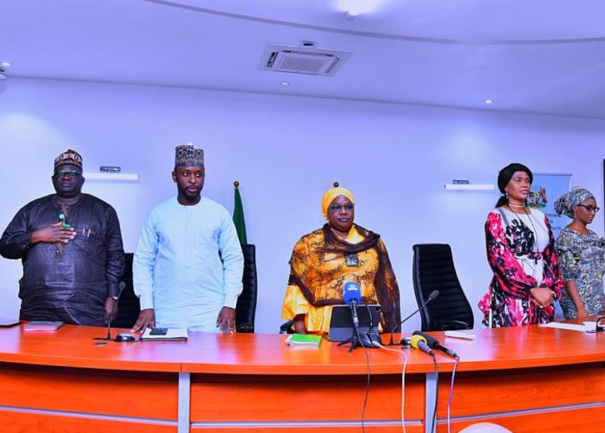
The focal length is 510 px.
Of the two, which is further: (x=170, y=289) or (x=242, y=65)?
(x=242, y=65)

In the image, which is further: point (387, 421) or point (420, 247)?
point (420, 247)

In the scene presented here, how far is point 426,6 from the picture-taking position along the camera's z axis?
10.1ft

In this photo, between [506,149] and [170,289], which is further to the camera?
[506,149]

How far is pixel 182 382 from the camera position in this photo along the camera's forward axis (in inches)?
69.1

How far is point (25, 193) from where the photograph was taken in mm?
4593

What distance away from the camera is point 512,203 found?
3.00 meters

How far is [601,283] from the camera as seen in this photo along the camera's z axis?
3.93 metres

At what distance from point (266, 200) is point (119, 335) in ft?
9.97

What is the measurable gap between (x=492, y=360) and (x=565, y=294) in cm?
256

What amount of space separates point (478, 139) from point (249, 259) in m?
3.40

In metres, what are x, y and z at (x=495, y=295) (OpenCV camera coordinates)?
(1.11, 0.45, 2.95)

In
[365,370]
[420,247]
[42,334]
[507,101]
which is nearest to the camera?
[365,370]

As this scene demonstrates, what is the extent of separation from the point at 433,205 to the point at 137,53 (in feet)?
10.7

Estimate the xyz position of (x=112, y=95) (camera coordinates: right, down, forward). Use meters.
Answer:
(-1.76, -1.12, 4.73)

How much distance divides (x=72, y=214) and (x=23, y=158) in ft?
7.59

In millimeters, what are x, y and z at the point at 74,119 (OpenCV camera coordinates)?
(-2076, -881, 4661)

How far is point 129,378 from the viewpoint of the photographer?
1.81 meters

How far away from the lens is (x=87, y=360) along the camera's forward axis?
1.76 metres

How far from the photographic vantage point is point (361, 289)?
2.54 m

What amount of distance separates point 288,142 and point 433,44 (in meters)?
1.83

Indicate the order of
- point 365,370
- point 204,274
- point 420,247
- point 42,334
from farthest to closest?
point 420,247 → point 204,274 → point 42,334 → point 365,370

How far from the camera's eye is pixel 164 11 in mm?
3185
